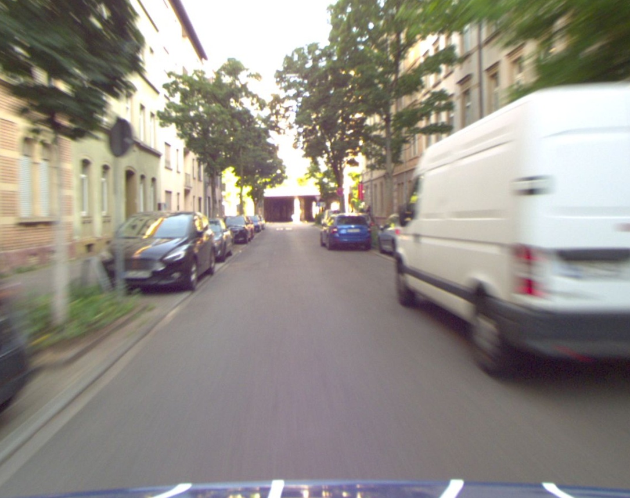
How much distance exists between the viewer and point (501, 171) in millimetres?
4557

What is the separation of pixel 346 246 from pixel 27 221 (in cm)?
1149

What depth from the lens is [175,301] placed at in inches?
400

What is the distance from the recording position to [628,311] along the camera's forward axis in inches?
159

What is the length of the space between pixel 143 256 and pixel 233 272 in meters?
5.09

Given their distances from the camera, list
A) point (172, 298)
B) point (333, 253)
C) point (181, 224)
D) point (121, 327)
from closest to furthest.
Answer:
point (121, 327)
point (172, 298)
point (181, 224)
point (333, 253)

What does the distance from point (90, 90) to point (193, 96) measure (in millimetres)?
16462

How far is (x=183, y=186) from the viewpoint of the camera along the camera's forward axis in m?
34.2

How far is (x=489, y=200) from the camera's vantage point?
15.4ft

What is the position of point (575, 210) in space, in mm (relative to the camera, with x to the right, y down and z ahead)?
(1900, -292, 4030)

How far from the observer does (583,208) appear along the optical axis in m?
4.03

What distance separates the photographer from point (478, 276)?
4931mm

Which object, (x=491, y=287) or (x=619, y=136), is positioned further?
(x=491, y=287)

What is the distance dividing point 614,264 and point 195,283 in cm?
824

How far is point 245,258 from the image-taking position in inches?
756

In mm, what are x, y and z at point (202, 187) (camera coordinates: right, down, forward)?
(-9222, -4951, 41679)

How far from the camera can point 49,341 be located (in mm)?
6469

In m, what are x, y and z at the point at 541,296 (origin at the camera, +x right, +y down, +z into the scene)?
(1.65, 0.33, 4.05)

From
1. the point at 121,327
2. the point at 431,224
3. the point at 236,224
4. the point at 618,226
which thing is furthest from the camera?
the point at 236,224

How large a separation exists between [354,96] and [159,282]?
15.7m

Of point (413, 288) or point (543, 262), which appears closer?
point (543, 262)

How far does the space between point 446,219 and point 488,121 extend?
1741cm

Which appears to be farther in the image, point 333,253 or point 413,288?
point 333,253
